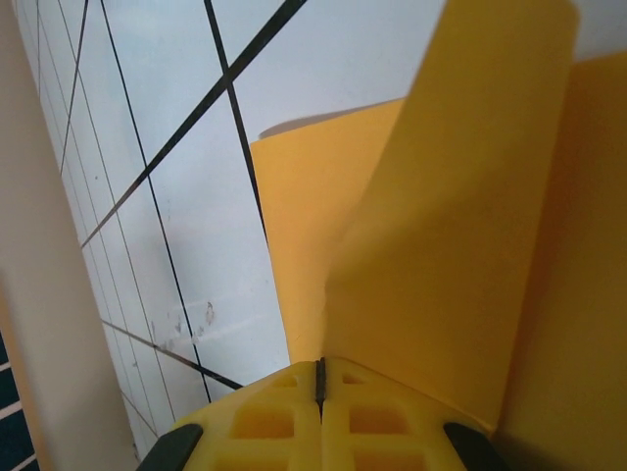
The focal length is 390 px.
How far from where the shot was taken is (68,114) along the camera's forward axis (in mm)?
344

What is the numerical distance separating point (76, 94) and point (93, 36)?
0.10 m

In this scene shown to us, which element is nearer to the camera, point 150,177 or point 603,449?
point 603,449

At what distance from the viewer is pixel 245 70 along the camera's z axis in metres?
0.10

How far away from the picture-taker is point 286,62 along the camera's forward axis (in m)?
0.08

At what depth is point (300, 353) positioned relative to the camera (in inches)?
4.13

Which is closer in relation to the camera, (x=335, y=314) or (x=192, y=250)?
(x=335, y=314)

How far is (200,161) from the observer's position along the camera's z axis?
133 millimetres

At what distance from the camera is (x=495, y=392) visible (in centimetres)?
6.1

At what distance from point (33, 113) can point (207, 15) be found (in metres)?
0.56

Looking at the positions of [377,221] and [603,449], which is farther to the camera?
[377,221]

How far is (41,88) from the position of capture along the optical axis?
461 millimetres

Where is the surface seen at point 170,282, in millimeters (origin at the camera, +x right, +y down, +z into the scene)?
(-73, 22, 199)

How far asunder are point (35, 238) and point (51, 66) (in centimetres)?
25.9

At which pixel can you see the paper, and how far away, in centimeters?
[451, 227], 5.9 centimeters

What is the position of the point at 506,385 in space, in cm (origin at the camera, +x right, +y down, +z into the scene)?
(3.0, 2.2, 5.9)

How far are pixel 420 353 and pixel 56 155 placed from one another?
57.7 cm

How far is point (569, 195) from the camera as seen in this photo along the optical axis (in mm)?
46
